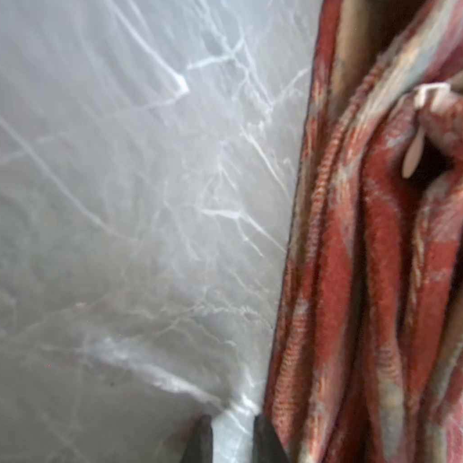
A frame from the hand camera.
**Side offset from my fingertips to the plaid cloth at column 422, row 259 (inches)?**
right by 2.1

